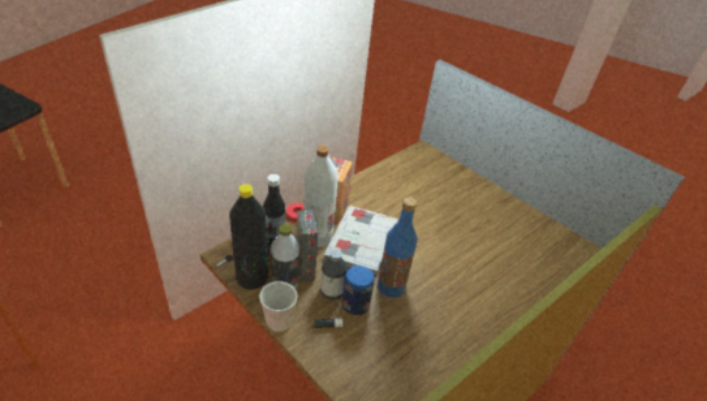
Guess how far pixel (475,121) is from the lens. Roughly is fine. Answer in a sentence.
It's roughly 6 ft from the lens.

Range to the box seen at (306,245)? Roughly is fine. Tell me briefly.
Somewhere near 4 ft.

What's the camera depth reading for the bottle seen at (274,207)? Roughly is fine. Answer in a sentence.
It's 5 ft away.

